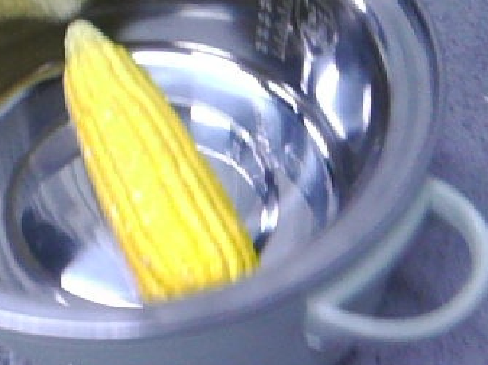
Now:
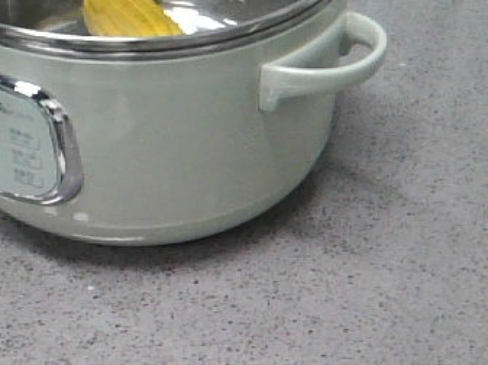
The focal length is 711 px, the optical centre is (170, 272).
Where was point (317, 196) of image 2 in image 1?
hidden
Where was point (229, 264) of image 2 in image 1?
out of view
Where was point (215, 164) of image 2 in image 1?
out of view
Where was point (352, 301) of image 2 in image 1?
out of view
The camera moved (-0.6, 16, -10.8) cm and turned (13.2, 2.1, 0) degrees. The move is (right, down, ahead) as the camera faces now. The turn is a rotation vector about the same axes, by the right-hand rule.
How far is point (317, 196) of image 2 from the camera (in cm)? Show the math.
Match in image 1: hidden, so can't triangulate
Depth by eye ~ 45.5 cm
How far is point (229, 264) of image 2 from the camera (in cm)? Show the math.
Match in image 1: out of view, so can't triangulate
Depth by eye ~ 41.3 cm
